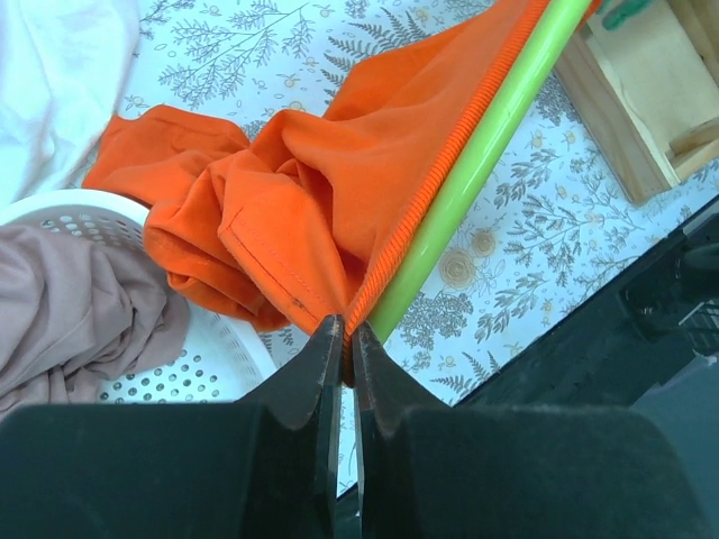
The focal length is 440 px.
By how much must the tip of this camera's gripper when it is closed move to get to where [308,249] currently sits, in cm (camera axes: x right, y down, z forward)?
(-1.7, -2.8, 3.8)

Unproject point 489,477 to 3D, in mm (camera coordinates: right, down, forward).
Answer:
(10, 14, 30)

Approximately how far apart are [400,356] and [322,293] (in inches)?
10.18

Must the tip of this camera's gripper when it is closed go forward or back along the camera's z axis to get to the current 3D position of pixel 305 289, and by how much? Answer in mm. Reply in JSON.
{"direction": "forward", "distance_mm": 25}

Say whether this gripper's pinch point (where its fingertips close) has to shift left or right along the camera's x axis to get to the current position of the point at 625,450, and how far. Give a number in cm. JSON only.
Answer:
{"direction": "right", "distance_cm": 2.1}

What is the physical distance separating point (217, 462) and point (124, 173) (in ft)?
1.033

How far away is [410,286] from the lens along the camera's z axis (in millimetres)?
138

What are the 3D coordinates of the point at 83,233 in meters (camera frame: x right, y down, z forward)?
(-0.185, -0.028, 0.303)

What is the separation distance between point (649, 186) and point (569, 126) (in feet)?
0.363

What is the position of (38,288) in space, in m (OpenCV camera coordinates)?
(-0.193, 0.009, 0.269)

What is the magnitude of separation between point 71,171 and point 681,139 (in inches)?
25.67

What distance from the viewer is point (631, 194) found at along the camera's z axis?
506 millimetres

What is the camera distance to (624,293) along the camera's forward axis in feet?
1.604

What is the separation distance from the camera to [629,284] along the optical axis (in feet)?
1.618

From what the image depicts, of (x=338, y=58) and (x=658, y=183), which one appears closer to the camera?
(x=338, y=58)

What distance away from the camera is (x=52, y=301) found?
272mm

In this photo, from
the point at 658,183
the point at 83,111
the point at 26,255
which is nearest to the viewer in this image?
the point at 26,255

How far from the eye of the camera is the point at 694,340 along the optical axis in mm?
508

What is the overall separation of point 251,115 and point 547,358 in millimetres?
382

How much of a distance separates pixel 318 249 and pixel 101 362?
0.241 m

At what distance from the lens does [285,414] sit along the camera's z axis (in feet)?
0.230

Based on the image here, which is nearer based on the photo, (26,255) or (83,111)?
(26,255)

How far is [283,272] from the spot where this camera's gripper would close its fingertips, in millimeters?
45

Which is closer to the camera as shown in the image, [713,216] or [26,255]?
[26,255]

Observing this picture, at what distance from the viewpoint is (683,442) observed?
0.104 ft

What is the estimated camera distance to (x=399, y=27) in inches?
18.15

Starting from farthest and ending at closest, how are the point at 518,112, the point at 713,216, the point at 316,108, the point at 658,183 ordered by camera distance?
the point at 713,216
the point at 658,183
the point at 316,108
the point at 518,112
